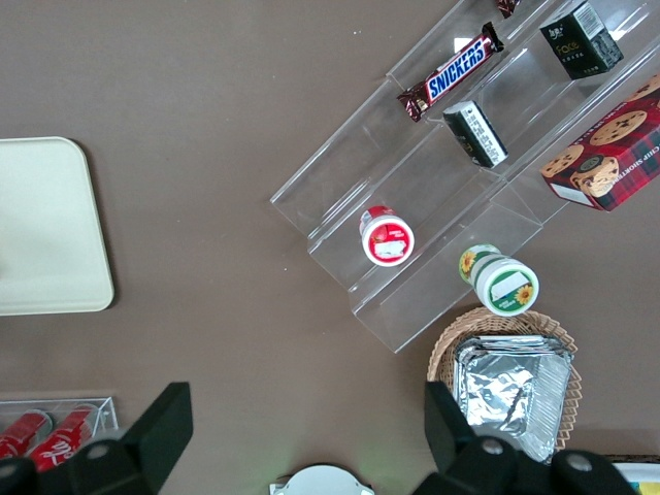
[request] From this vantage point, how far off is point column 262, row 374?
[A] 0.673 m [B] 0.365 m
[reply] [A]
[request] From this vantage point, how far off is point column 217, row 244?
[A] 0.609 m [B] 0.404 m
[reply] [A]
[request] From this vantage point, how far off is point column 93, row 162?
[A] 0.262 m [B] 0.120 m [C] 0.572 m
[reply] [C]
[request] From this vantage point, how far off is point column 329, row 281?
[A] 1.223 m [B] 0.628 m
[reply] [B]
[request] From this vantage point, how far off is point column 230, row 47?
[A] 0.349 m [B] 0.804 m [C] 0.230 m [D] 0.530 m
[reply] [D]
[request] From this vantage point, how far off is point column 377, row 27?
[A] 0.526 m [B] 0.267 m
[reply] [A]
